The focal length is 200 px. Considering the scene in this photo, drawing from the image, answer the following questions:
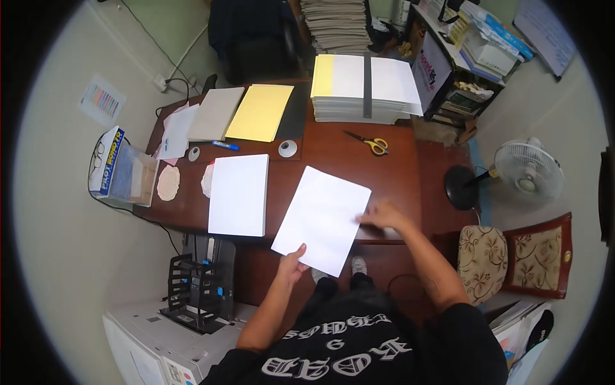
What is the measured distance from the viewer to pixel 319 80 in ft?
1.819

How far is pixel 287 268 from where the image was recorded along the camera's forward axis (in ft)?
1.652

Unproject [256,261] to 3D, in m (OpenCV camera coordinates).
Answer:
(-0.312, 0.363, 1.010)

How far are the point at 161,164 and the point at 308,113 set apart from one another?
764 mm

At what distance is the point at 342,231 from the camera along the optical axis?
1.808 ft

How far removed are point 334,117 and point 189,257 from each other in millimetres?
1086

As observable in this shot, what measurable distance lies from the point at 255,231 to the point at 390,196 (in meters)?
0.445

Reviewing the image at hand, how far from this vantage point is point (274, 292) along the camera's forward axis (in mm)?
447

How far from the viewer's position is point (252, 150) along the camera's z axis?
27.70 inches

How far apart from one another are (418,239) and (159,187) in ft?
3.378

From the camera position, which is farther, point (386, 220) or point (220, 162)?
point (220, 162)

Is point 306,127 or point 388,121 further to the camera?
point 306,127

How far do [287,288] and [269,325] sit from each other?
0.123 m

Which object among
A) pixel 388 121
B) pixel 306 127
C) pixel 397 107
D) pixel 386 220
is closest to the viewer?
pixel 386 220

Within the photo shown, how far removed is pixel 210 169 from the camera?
69.7 centimetres

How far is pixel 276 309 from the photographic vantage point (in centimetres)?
41.1

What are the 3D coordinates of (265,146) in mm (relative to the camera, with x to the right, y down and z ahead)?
(-177, -183, 696)

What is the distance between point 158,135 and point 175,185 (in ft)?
1.195

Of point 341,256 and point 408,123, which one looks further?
point 408,123

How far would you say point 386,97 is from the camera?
516mm

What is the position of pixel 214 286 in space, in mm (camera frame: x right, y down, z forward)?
(-564, 516, 936)

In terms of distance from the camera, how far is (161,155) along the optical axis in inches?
30.17

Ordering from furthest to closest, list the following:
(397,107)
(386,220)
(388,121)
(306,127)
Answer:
(306,127), (388,121), (397,107), (386,220)
